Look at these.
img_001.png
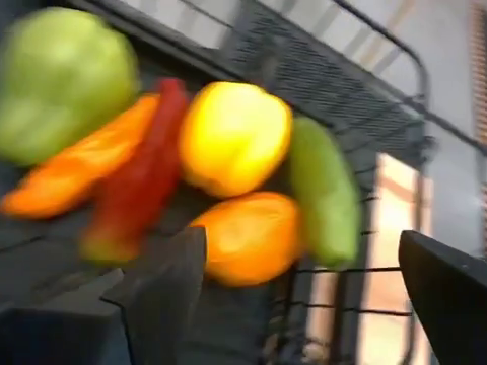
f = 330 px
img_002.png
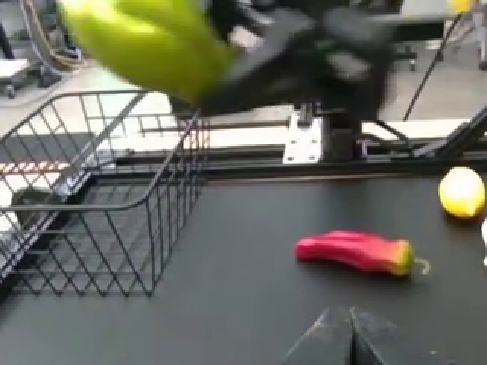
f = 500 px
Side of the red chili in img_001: left.
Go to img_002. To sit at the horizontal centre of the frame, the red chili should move left.
